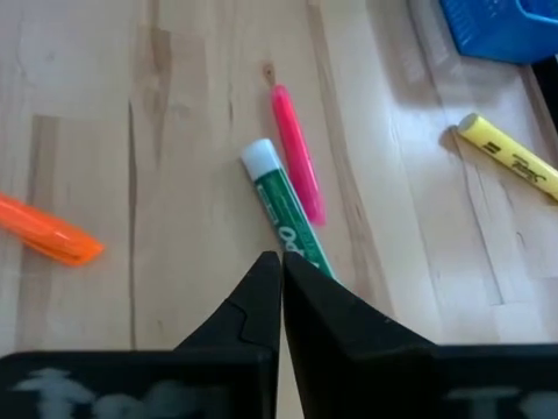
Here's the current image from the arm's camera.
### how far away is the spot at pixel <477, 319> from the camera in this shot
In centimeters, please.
24 cm

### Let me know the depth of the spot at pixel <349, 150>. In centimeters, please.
24 cm

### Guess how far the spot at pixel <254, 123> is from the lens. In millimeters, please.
219 mm

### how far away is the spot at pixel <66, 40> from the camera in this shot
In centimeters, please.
19 cm

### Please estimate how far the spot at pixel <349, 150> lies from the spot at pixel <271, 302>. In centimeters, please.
18 cm

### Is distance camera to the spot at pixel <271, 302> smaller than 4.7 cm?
nope

